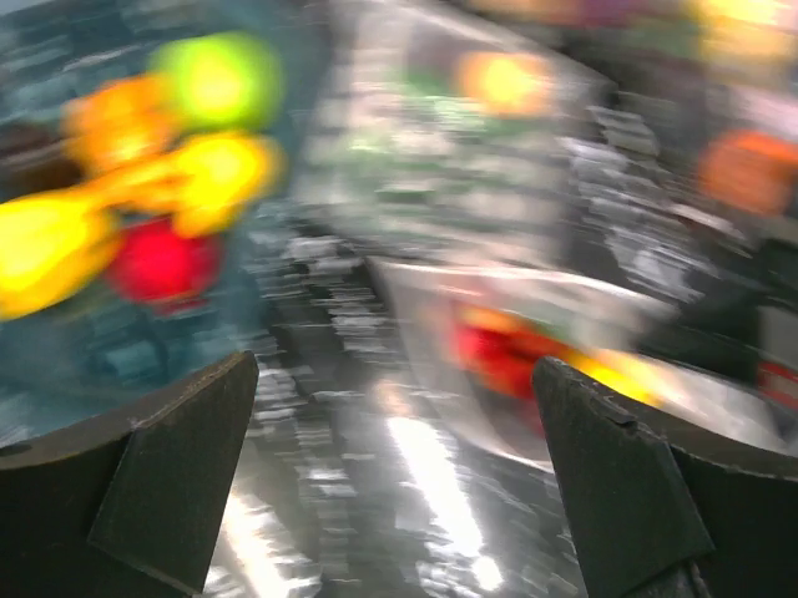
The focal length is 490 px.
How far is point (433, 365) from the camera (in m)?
0.457
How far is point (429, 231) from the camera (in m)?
0.475
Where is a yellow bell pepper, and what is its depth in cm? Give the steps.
Pixel: (59, 242)
Edge pixels: (43, 194), (64, 299)
Apparent size = √((64 − 43)² + (299 − 194)²) = 107 px
Actual size ≈ 8.4 cm
Distance = focal length × actual size / apparent size = 490 × 8.4 / 107 = 38.5 cm
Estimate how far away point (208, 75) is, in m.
0.387
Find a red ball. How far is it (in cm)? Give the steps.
Pixel: (158, 267)
Edge pixels: (121, 249), (210, 283)
Apparent size = √((210 − 121)² + (283 − 249)²) = 95 px
Actual size ≈ 7.8 cm
Distance = focal length × actual size / apparent size = 490 × 7.8 / 95 = 40.2 cm
